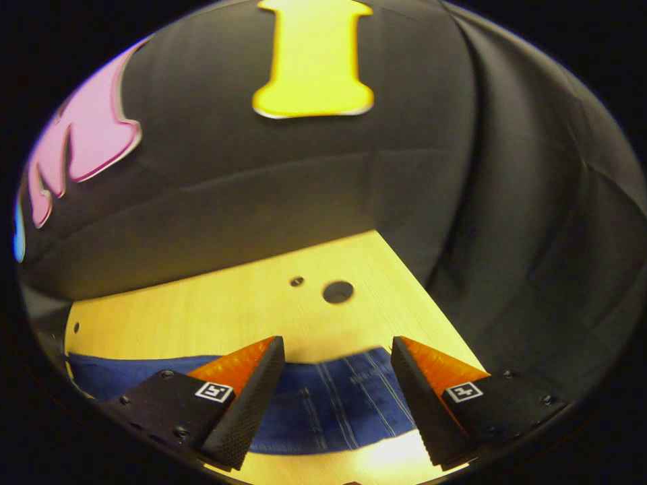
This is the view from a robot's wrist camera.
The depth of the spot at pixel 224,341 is 27 centimetres.
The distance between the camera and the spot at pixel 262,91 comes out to 19 centimetres.
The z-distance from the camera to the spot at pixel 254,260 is 40 centimetres.
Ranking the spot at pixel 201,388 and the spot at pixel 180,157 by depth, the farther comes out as the spot at pixel 180,157.
